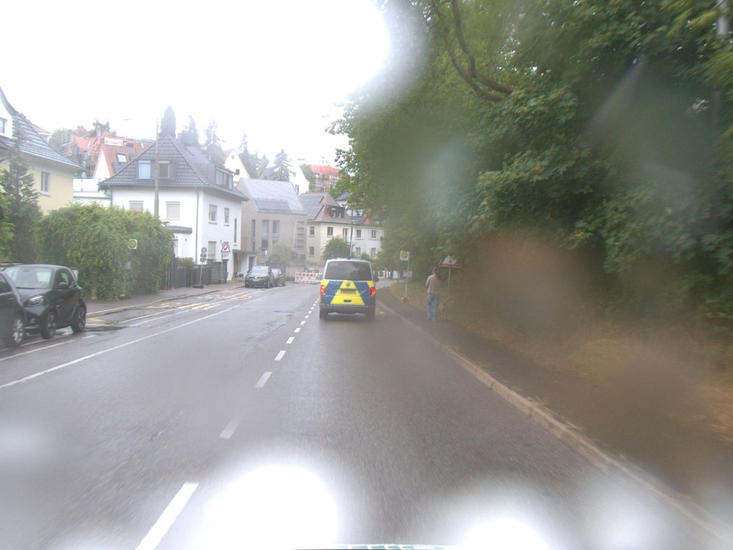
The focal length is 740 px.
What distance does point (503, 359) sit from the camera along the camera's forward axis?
12547 millimetres

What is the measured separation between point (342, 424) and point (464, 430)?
4.14ft

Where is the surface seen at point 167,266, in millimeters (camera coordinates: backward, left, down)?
(-42552, 11505, -441)

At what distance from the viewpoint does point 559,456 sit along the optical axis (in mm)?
6514

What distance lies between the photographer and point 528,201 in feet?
46.0

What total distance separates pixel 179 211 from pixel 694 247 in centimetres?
5254

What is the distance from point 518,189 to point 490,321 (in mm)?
6858

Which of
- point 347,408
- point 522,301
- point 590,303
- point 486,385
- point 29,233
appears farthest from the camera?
point 29,233

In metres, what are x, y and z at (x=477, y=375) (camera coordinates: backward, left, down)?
(-11.48, -1.71, 1.47)

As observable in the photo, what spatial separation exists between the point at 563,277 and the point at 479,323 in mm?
2526

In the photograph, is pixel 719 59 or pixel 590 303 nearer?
pixel 719 59

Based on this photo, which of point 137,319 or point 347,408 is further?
point 137,319

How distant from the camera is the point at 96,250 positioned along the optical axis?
30342 millimetres

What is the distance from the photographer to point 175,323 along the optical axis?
20762 millimetres

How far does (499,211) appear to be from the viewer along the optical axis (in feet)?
44.8

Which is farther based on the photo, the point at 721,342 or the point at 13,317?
the point at 13,317

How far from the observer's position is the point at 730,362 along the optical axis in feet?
34.9

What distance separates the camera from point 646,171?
13.2 m

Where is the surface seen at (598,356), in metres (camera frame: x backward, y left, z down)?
(-10.66, -3.32, 1.11)

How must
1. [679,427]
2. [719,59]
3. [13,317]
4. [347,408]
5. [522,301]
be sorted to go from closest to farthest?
[719,59] < [679,427] < [347,408] < [13,317] < [522,301]

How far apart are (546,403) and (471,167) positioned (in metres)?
11.4

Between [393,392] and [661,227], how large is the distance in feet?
15.9

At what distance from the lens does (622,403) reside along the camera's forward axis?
849 cm
